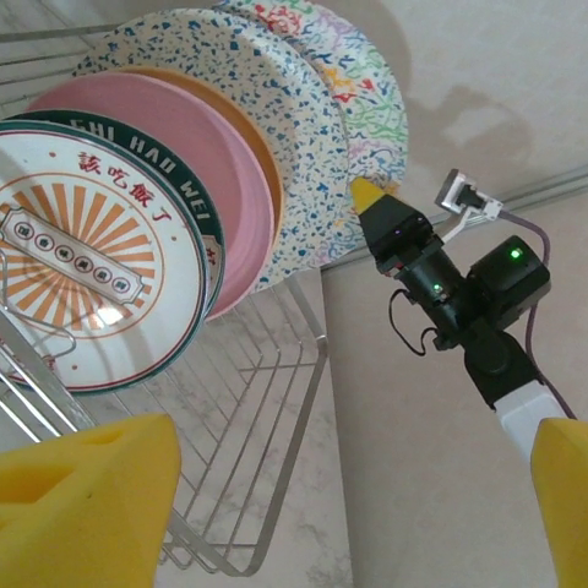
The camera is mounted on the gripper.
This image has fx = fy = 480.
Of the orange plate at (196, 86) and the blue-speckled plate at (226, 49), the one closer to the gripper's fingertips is the orange plate.
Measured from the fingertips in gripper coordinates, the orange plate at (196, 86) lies 118 mm left, 32 mm up and 303 mm forward.
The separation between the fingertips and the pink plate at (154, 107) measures 305 mm.
